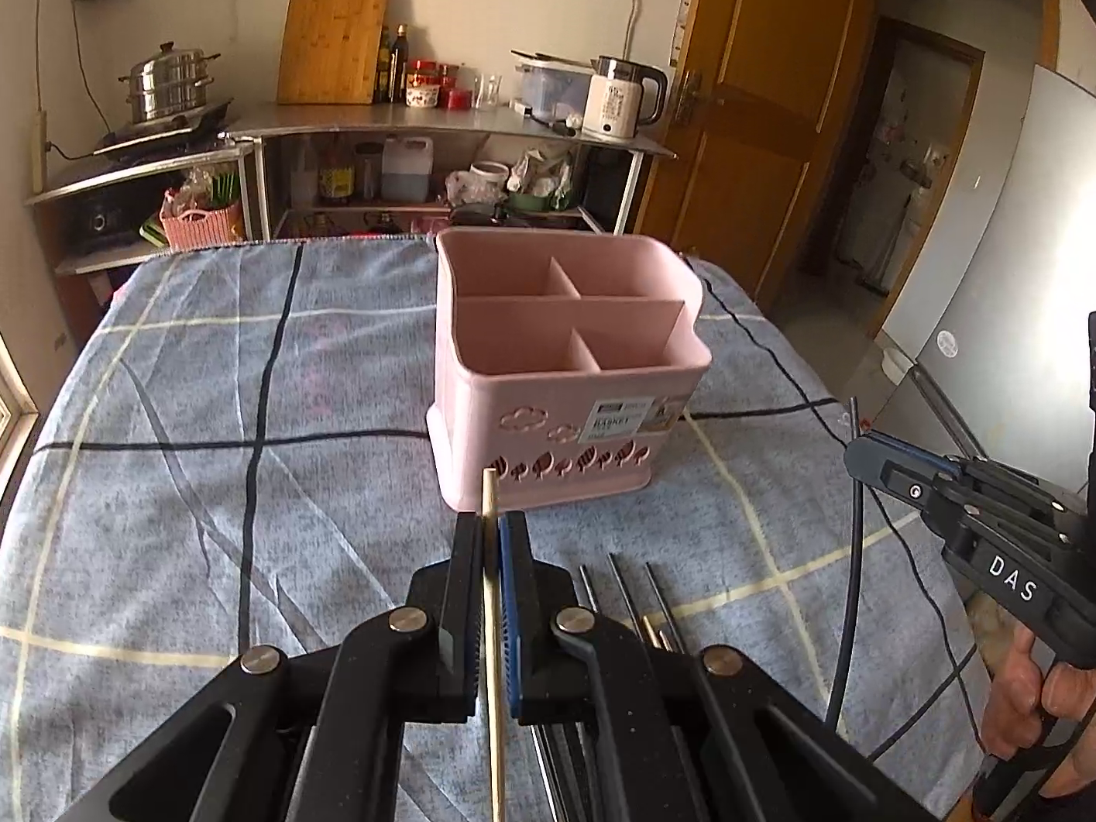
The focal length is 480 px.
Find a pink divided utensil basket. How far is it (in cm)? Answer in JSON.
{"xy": [570, 355], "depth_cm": 26.9}
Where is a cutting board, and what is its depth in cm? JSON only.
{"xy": [329, 51], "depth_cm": 109.0}
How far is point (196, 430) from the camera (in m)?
0.296
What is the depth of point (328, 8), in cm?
100.1
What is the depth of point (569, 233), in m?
0.277
